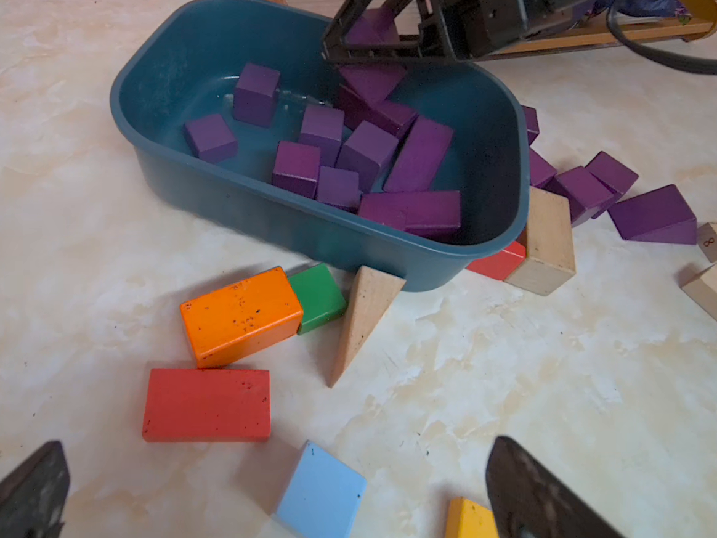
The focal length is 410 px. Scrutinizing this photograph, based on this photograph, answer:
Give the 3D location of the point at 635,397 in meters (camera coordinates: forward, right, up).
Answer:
(0.284, 0.153, -0.066)

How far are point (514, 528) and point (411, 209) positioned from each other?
19.6 cm

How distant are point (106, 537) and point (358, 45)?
0.250 meters

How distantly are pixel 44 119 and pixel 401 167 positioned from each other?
265 millimetres

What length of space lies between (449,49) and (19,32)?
366mm

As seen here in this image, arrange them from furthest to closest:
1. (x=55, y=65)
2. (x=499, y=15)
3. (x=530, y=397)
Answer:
1. (x=55, y=65)
2. (x=530, y=397)
3. (x=499, y=15)

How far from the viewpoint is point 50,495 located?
0.082 meters

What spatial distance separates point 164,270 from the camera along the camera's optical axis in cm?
23.5

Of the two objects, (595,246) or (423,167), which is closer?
(423,167)

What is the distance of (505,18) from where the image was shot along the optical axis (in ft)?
0.529

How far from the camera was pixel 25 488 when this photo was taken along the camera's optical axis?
0.239 feet

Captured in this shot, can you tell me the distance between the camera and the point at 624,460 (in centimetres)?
26.4

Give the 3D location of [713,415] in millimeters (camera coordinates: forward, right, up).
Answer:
(293, 195, -75)

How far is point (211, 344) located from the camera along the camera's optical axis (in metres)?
0.196

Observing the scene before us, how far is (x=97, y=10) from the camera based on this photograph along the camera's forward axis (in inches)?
13.04

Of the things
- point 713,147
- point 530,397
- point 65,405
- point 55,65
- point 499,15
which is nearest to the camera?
point 499,15

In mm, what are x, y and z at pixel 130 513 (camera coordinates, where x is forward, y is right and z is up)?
(180, -102, -103)

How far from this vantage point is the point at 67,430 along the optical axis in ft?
0.605

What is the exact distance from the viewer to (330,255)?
24.8 centimetres

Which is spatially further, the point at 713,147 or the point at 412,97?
the point at 713,147

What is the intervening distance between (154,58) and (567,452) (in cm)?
32.1

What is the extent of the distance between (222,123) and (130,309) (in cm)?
13.5

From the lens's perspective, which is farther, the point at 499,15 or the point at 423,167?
the point at 423,167
